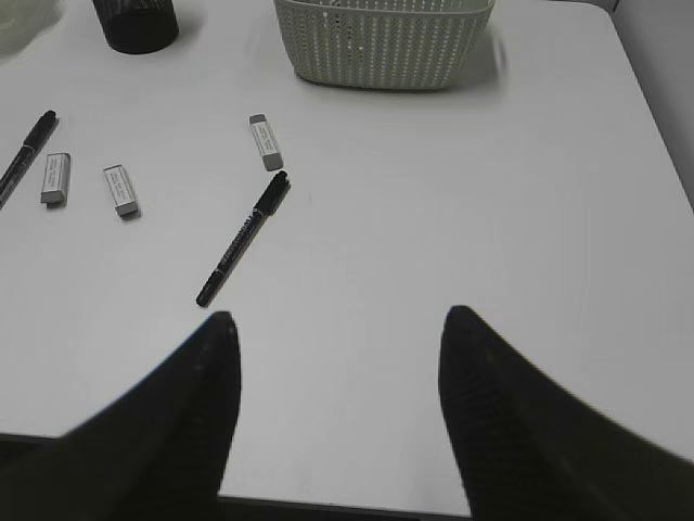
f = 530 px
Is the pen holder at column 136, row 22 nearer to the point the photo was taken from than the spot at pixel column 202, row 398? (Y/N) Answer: N.
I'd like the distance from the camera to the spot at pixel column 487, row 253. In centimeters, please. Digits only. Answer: 40
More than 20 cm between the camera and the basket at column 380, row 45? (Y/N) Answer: Y.
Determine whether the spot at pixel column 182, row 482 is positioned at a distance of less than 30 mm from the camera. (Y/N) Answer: N.
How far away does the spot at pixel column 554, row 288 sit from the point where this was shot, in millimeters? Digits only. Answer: 382
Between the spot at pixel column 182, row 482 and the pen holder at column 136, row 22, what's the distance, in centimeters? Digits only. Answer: 53
